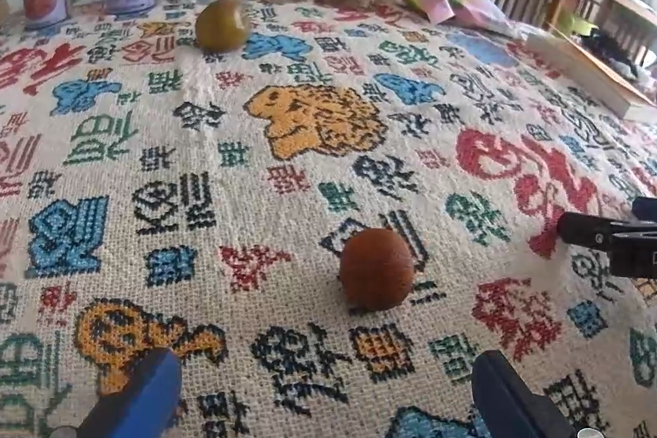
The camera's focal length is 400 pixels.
Taking the small orange fruit at (376, 269) as reference, the green-brown fruit at (222, 21) appears on the left side in the photo.
the on-screen vertical direction for getting the green-brown fruit at (222, 21) to the small orange fruit at (376, 269) is down
Pushing the small orange fruit at (376, 269) to the green-brown fruit at (222, 21) moves it, in depth from the camera, farther
